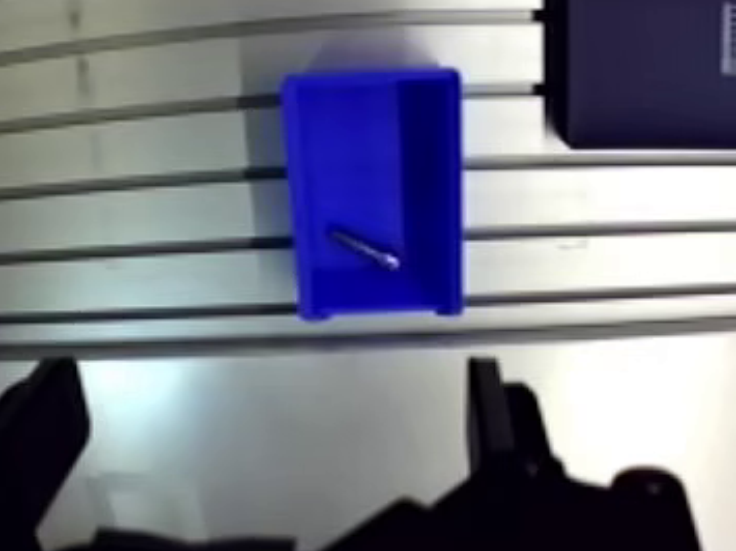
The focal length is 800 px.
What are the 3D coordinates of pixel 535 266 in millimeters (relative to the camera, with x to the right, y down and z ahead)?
(119, -7, 557)

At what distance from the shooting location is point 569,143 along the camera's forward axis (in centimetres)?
49.9

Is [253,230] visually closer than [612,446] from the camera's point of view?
Yes

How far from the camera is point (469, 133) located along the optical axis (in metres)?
0.53

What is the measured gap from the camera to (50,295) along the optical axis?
57.3 centimetres

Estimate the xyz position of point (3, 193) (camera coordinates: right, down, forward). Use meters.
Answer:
(-0.276, -0.062, 0.554)

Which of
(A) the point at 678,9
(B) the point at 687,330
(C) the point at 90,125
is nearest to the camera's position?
(A) the point at 678,9

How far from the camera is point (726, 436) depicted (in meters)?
0.59

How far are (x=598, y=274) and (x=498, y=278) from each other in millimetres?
73

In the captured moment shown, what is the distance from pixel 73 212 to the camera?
0.55 meters

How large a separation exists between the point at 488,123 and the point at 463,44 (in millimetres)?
56

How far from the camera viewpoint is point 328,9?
1.632 feet

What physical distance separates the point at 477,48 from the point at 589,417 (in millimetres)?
290

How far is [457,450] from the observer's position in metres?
0.60

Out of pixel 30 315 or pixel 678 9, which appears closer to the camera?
pixel 678 9

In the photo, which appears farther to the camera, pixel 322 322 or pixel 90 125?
pixel 322 322

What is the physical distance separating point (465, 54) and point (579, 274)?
0.18 m

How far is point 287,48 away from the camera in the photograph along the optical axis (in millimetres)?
508

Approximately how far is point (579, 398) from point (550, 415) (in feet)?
0.10

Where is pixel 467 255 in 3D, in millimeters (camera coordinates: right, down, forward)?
(70, -14, 555)

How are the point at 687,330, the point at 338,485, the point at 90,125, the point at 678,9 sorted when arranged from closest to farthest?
the point at 678,9, the point at 90,125, the point at 687,330, the point at 338,485

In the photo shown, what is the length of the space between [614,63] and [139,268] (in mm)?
362

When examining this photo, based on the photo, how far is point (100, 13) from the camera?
50.0 centimetres
